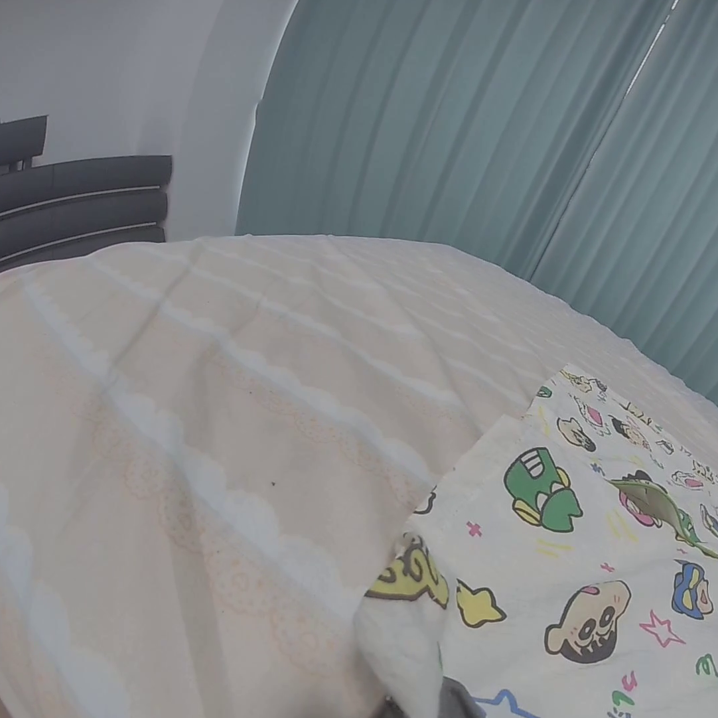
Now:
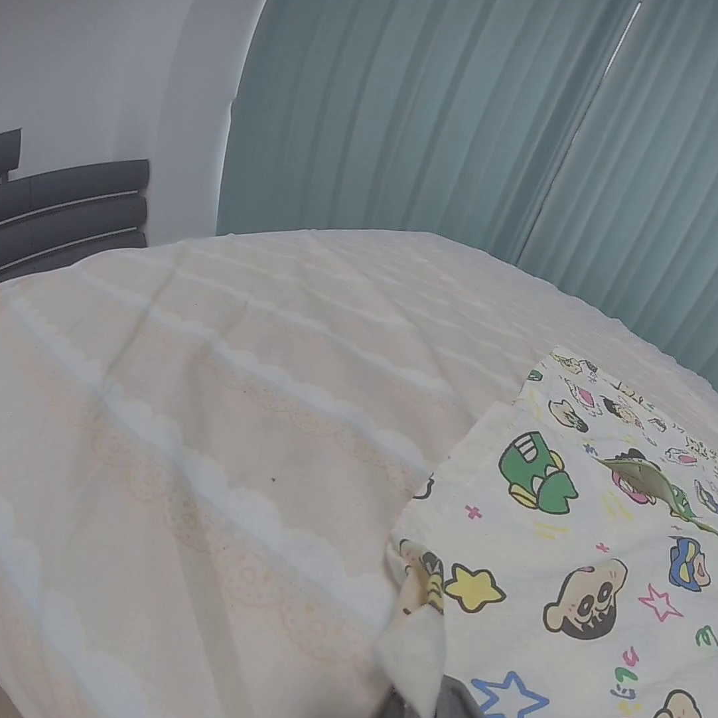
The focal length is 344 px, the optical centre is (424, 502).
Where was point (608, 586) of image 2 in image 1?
[611, 611]
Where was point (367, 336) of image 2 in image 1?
[378, 343]
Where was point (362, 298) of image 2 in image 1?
[375, 305]
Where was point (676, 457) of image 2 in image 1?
[682, 480]
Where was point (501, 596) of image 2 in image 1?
[501, 616]
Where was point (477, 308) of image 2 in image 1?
[489, 322]
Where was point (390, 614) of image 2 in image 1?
[386, 629]
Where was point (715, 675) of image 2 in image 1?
[711, 707]
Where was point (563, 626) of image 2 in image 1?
[562, 649]
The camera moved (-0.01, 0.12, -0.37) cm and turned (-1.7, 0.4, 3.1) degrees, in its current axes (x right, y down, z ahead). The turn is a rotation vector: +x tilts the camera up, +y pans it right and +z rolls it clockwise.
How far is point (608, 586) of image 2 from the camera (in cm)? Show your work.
Same point in image 1: (611, 611)
Lens distortion: too large to triangulate
Depth by eye ≈ 14.5 cm
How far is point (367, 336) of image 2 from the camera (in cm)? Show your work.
Same point in image 1: (378, 343)
Lens distortion: too large to triangulate
Depth by eye ≈ 25.9 cm
